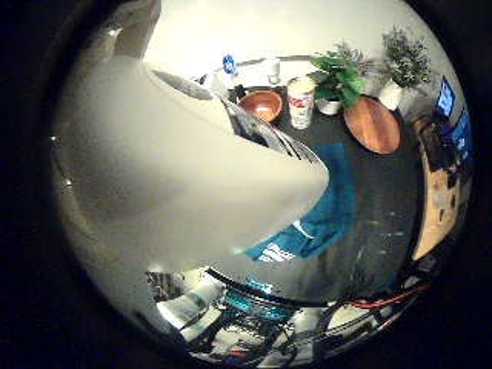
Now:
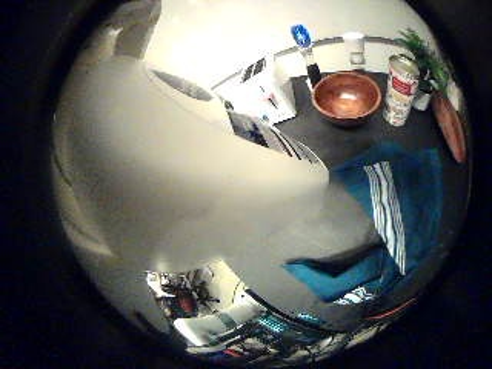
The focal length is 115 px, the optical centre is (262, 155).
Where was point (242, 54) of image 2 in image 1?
[192, 64]
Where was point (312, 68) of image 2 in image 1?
[238, 88]
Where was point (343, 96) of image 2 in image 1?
[260, 108]
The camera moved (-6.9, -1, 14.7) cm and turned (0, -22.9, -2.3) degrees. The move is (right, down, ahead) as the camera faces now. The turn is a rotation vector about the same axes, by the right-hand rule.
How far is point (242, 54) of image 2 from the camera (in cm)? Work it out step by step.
Match in image 1: (192, 64)
Lens distortion: too large to triangulate
Depth: about 54.9 cm
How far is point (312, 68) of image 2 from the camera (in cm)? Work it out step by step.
Match in image 1: (238, 88)
Lens distortion: too large to triangulate
Depth: about 27.9 cm
